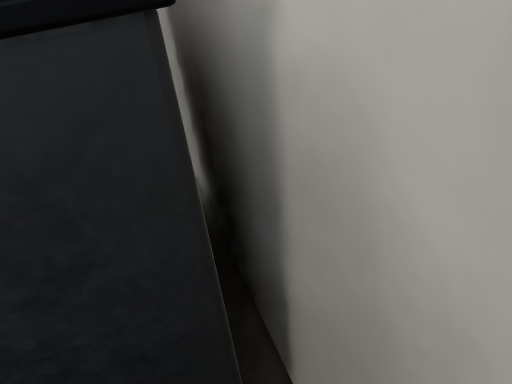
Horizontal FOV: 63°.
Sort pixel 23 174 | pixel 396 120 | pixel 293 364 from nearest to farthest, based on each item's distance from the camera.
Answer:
1. pixel 396 120
2. pixel 23 174
3. pixel 293 364

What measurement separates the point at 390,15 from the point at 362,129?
0.120 metres

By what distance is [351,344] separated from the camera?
2.111 feet

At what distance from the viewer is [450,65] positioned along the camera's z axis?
28.6 cm

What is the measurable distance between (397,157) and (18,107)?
0.406 meters

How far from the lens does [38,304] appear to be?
0.633 metres

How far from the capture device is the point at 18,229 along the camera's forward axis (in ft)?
1.805

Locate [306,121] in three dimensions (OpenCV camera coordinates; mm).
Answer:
(67, -93, 553)

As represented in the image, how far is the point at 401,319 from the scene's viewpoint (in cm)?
46.4

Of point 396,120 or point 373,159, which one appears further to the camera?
point 373,159

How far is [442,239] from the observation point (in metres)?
0.352

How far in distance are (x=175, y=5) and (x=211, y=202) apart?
829 millimetres

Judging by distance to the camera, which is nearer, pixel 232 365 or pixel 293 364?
pixel 232 365

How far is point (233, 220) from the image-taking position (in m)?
1.379

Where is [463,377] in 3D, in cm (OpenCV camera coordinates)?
(18.9, 16.9, 38.2)

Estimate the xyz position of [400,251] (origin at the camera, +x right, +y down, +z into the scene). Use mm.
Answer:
(145, 60, 422)

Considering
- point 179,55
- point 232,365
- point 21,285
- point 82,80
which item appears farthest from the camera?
point 179,55

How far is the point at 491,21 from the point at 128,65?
14.68 inches

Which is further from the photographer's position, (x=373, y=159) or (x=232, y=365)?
(x=232, y=365)

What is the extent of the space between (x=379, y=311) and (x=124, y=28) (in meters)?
0.441

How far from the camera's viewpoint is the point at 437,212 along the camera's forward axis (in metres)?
0.347

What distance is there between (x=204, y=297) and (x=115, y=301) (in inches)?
6.12

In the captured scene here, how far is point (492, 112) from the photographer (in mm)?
265
